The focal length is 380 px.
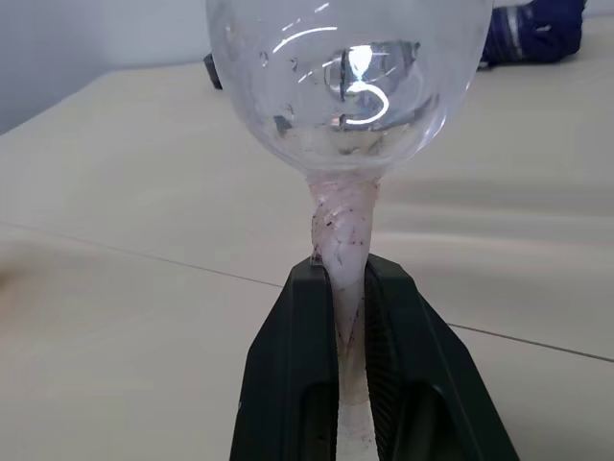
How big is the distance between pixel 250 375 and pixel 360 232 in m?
0.038

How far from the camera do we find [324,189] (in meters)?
0.086

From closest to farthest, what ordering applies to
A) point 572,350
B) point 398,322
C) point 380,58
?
1. point 398,322
2. point 380,58
3. point 572,350

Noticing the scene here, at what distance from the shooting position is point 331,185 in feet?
0.282

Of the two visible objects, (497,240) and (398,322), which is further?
(497,240)

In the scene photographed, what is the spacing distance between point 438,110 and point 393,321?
0.065 meters

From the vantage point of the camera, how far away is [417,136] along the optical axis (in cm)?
10.0

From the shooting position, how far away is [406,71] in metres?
0.098

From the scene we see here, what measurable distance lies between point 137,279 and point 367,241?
0.208m

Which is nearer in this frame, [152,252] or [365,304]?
[365,304]

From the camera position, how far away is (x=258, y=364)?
0.064 meters

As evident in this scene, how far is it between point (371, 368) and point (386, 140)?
0.179 feet

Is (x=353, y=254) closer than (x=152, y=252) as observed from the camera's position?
Yes

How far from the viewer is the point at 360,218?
0.084 meters

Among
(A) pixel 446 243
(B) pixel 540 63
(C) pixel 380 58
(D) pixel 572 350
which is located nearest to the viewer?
(C) pixel 380 58

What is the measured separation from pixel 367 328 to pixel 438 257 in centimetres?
13.4

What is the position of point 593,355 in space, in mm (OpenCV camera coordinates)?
(113, 48, 144)

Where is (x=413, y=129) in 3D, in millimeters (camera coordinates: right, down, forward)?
(29, -27, 98)

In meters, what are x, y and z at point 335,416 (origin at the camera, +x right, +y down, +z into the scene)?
(0.006, 0.030, 0.062)

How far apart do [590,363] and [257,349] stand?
0.471ft

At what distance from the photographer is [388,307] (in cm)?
6.9

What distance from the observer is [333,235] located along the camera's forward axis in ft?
0.273

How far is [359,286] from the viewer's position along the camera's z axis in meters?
0.084
